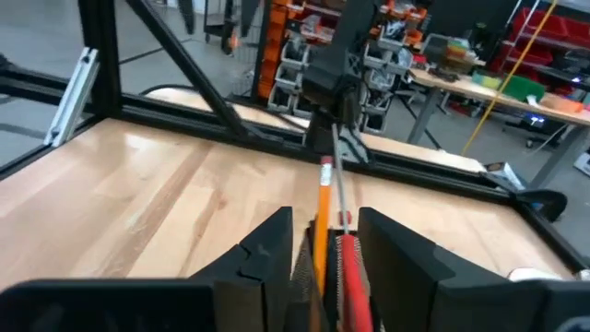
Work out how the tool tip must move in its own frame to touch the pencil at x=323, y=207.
0.006m right, 0.037m down and 0.079m forward

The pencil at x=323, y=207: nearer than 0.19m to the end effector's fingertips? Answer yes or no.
yes

